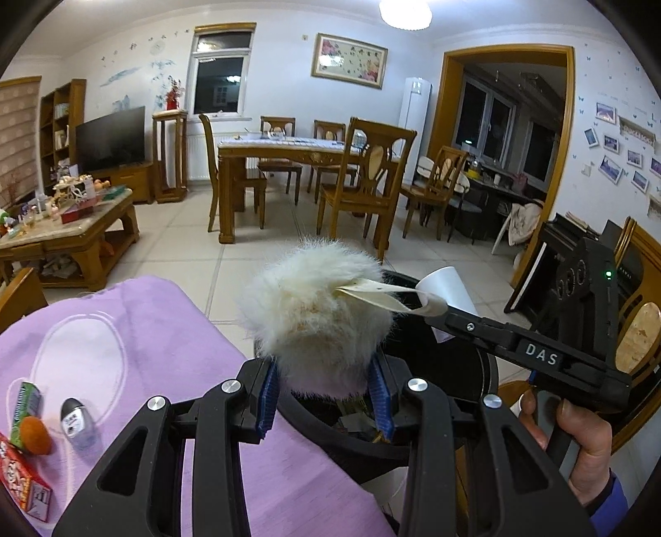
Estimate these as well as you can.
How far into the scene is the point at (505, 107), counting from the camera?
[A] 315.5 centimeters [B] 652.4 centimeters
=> A
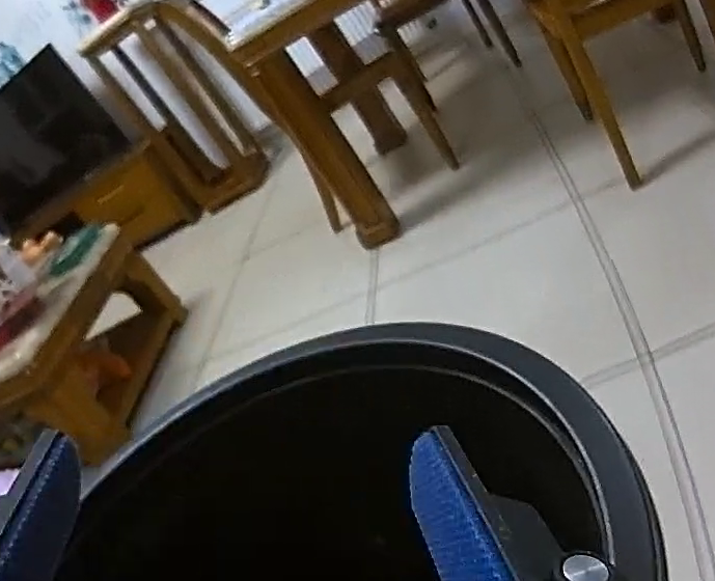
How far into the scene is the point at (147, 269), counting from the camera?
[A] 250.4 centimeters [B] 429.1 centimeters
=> A
